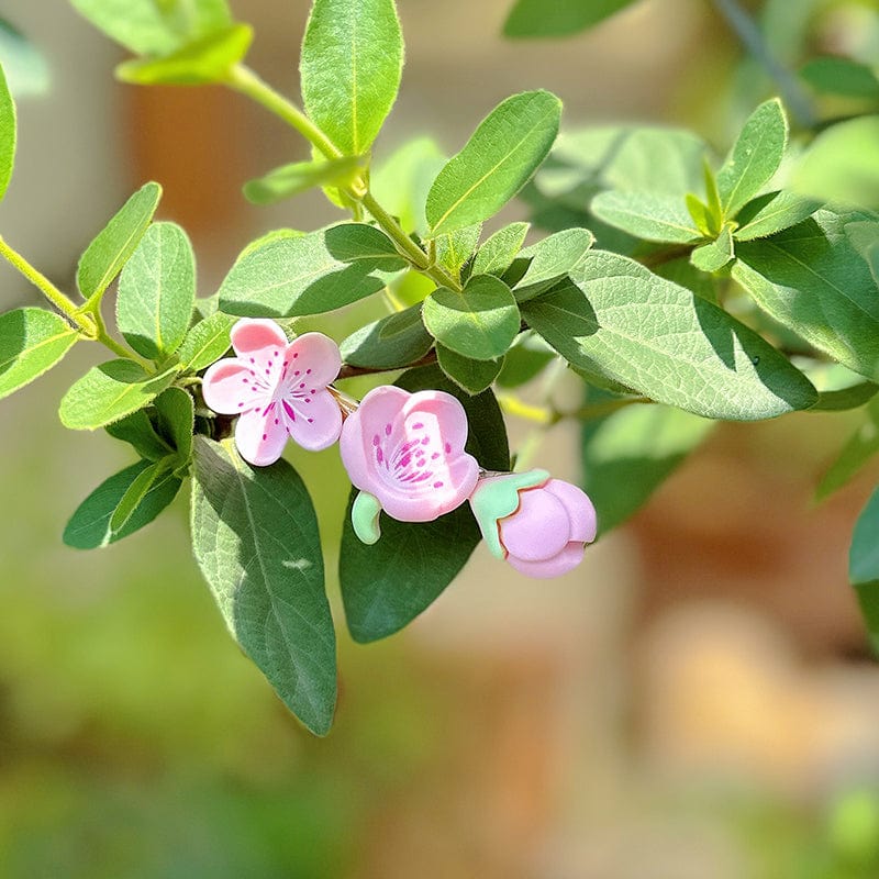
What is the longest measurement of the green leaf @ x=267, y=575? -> 5.4 centimeters
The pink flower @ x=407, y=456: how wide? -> 2.4 centimeters
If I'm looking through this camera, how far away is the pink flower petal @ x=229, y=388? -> 29.0 centimeters
